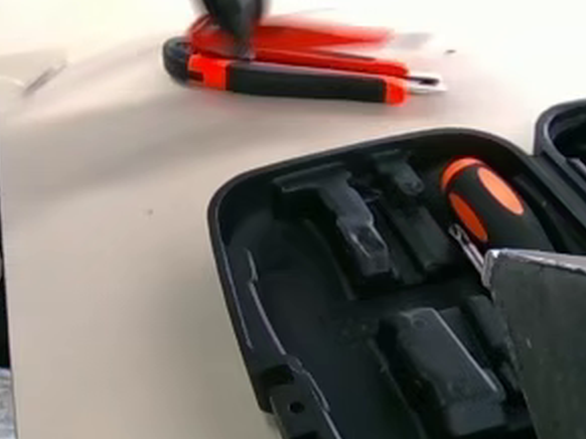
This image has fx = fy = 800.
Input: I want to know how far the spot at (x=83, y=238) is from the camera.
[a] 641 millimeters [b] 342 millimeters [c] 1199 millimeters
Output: [b] 342 millimeters
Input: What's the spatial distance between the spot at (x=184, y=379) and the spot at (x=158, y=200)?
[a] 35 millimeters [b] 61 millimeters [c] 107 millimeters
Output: [c] 107 millimeters
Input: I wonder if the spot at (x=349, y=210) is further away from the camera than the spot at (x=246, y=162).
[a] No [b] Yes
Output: [a] No
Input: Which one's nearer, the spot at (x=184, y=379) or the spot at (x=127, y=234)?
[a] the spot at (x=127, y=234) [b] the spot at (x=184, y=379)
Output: [b] the spot at (x=184, y=379)
